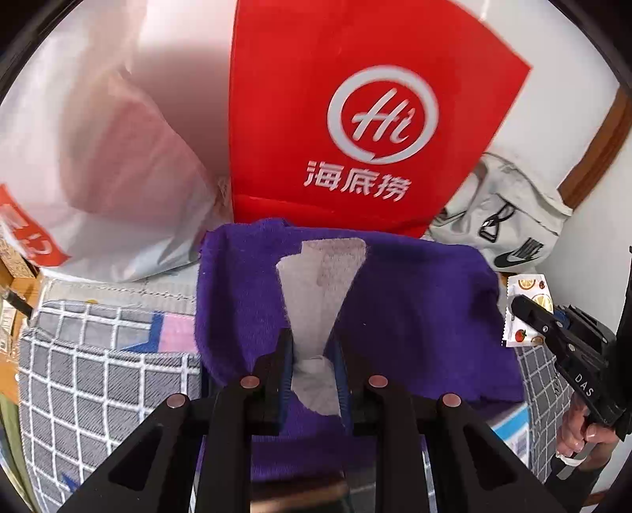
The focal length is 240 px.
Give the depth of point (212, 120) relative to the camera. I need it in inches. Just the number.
8.5
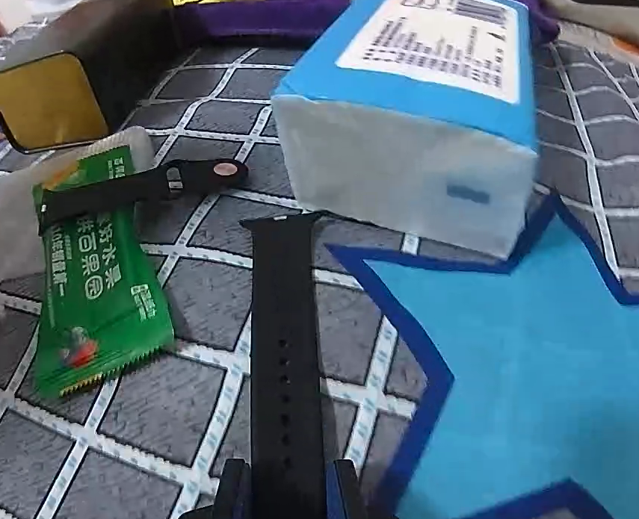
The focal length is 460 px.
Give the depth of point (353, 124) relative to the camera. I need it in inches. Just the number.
5.8
